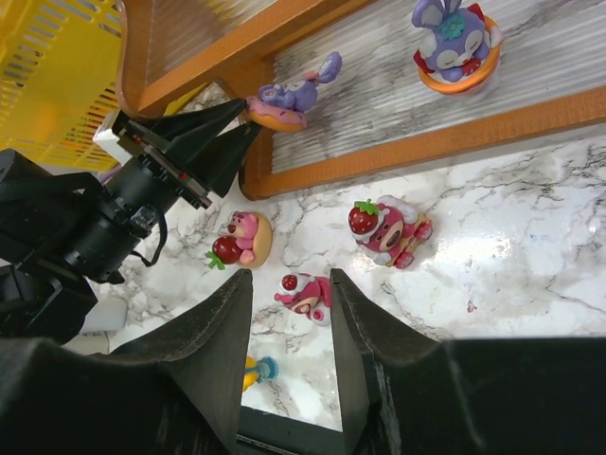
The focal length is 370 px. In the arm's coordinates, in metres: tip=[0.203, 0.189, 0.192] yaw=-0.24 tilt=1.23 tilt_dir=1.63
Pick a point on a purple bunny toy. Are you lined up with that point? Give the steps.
Purple bunny toy: at (455, 49)
Spot straight below the gripper: (447, 299)
Error right in the image ≈ 0.051 m
Error up in the image ≈ 0.139 m
Image right, in the arm's axes = (cos(yaw), sin(yaw)) = (cos(-0.24), sin(-0.24)) = (0.971, -0.238)
Image up, in the arm's axes = (-sin(yaw), cos(yaw)) = (0.238, 0.971)
Move = error right × image right + error up × image up = 0.051 × (0.971, -0.238) + 0.139 × (0.238, 0.971) = (0.083, 0.123) m
Goal = tip + move = (0.203, 0.189) + (0.083, 0.123) = (0.286, 0.312) m
Distance to move = √(0.083² + 0.123²) = 0.148 m
Lined up (within 0.02 m)? 0.148 ≥ 0.02, so no
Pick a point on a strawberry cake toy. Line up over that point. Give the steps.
Strawberry cake toy: at (388, 227)
Spot straight below the gripper: (447, 299)
Error right in the image ≈ -0.020 m
Error up in the image ≈ 0.050 m
Image right, in the arm's axes = (cos(yaw), sin(yaw)) = (cos(-0.24), sin(-0.24)) = (0.971, -0.238)
Image up, in the arm's axes = (-sin(yaw), cos(yaw)) = (0.238, 0.971)
Move = error right × image right + error up × image up = -0.020 × (0.971, -0.238) + 0.050 × (0.238, 0.971) = (-0.008, 0.053) m
Goal = tip + move = (0.203, 0.189) + (-0.008, 0.053) = (0.195, 0.242) m
Distance to move = √((-0.008)² + 0.053²) = 0.054 m
Lined up before moving (within 0.02 m)? 0.054 ≥ 0.02, so no
